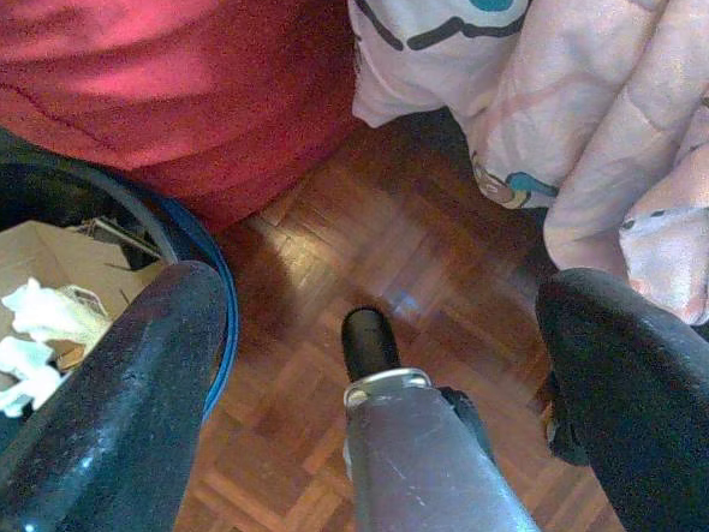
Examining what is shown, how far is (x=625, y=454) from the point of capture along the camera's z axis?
75mm

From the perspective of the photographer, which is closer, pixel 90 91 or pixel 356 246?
pixel 90 91

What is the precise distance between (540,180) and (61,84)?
1.143 ft

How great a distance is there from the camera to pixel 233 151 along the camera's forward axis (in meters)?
0.467

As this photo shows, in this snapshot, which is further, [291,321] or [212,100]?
[291,321]

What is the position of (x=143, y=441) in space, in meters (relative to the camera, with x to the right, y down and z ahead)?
(-0.027, 0.023, 0.063)

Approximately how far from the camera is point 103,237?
0.462m

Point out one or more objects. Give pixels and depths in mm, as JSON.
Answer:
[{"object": "red pillow", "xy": [139, 60], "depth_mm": 293}, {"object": "parquet floor", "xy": [369, 252], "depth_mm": 669}, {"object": "blue-rimmed bin", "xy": [206, 278], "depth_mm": 94}]

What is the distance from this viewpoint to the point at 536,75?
32.0cm

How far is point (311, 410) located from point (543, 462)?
32.8 cm

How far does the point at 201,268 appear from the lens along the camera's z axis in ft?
0.315

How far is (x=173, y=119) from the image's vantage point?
36.6 centimetres

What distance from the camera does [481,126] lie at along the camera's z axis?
0.424 m

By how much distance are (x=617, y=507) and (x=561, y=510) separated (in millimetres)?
711

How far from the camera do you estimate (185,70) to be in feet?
1.083

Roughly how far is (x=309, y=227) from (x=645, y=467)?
0.614 meters

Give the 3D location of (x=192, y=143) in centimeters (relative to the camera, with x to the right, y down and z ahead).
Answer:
(-13.7, -10.4, 40.7)
